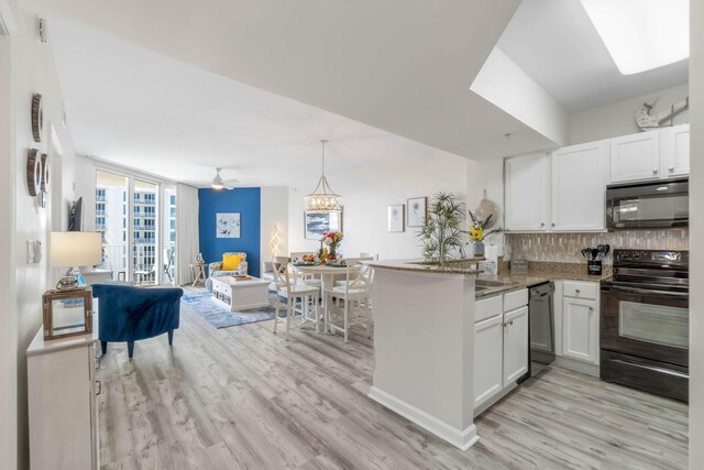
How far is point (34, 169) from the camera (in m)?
1.612
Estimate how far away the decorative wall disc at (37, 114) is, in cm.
173.4
